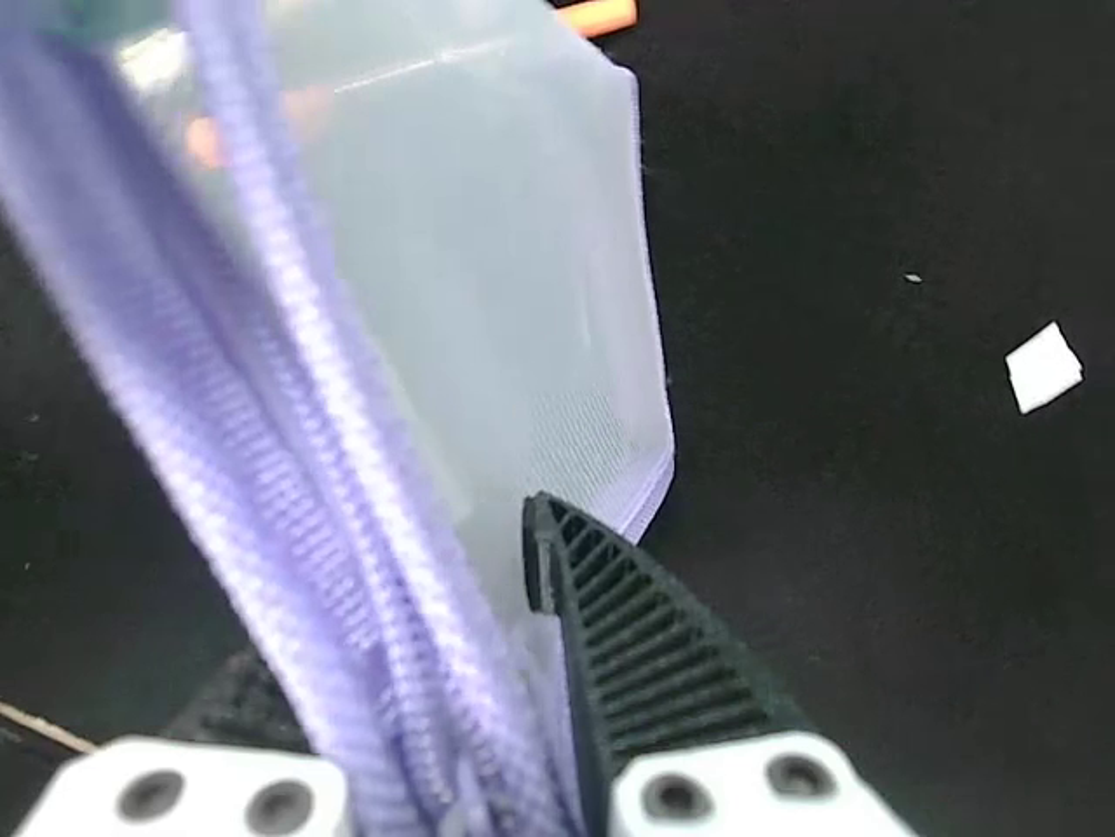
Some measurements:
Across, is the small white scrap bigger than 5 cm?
No
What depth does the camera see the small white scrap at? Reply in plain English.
Roughly 26.6 cm from the viewpoint.
